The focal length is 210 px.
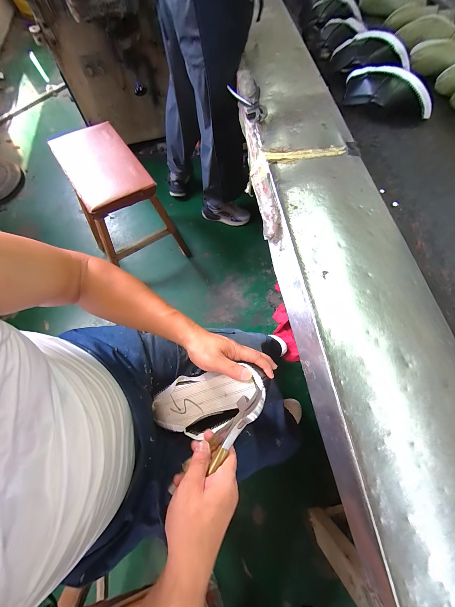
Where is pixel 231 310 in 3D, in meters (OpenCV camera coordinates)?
(0.022, 0.034, 1.051)

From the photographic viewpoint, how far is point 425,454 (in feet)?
0.96

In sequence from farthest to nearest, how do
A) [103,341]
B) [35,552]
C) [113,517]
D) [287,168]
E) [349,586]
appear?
[349,586] > [287,168] > [103,341] > [113,517] > [35,552]

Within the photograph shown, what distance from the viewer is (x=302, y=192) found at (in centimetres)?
44.6

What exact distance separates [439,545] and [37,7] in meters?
2.05

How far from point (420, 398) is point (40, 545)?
0.49 meters

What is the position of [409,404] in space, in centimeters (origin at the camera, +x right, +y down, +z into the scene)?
(26.5, 14.6, 31.2)

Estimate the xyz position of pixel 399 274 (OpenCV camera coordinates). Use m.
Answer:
(0.302, -0.052, 0.378)

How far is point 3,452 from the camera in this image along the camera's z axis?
0.624 ft

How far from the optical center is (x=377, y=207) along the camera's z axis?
17.09 inches

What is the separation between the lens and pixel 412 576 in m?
0.25

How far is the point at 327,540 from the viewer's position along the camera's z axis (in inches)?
25.87

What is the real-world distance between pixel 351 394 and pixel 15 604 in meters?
0.42

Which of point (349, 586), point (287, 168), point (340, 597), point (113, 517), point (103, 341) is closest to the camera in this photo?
point (113, 517)

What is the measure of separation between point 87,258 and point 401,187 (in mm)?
682

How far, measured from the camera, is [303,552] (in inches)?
28.83

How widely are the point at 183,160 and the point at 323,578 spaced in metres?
1.71

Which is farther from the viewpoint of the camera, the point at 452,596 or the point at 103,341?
the point at 103,341

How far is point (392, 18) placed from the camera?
0.68 m

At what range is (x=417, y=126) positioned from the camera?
0.57 metres

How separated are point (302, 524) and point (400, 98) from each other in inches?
51.84

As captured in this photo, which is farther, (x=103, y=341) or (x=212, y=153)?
(x=212, y=153)
